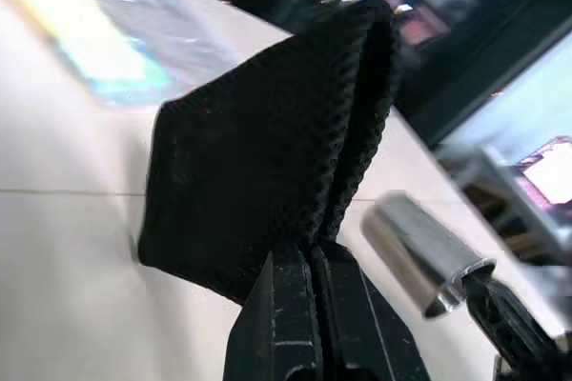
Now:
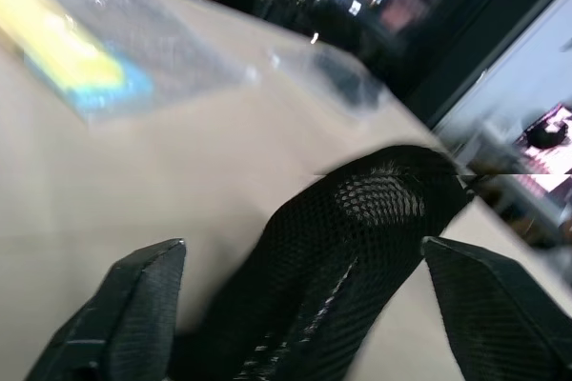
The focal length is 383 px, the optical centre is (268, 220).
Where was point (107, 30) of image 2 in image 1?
[131, 25]
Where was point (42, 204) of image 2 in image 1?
[60, 176]
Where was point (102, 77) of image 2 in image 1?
[122, 70]
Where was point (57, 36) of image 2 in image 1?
[87, 28]
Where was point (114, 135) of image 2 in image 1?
[127, 123]
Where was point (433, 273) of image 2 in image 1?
on the gripper
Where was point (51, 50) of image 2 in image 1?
[81, 41]
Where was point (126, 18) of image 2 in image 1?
[150, 14]
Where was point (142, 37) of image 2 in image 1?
[162, 34]
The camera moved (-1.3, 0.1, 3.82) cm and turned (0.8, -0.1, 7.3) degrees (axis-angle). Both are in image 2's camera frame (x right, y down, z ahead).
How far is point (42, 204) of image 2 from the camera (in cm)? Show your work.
Match in image 1: (60, 176)
Lens distortion: small
Without the rotation = (60, 176) rotated by (-0.8, 0.1, -7.3) degrees = (58, 208)
Disparity in x = 58 - 42 = 16 px
Pixels from centre = 58 - 268 = -210 px
Depth = (focal length · move right - pixels from centre · move ahead) / disparity = (383 · (-1.3) - (-210) · 3.82) / 16 = (-497.9 - (-802.2)) / 16 = 304.3 / 16 = 19.0 cm
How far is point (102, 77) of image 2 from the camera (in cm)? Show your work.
Match in image 1: (122, 70)
Lens distortion: small
Without the rotation = (122, 70) rotated by (-0.8, 0.1, -7.3) degrees = (106, 96)
Disparity in y = 96 - 77 = 19 px
Pixels from centre = 96 - 220 = -124 px
Depth = (focal length · move down - pixels from centre · move ahead) / disparity = (383 · 0.1 - (-124) · 3.82) / 19 = (38.3 - (-473.68)) / 19 = 511.98 / 19 = 26.9 cm
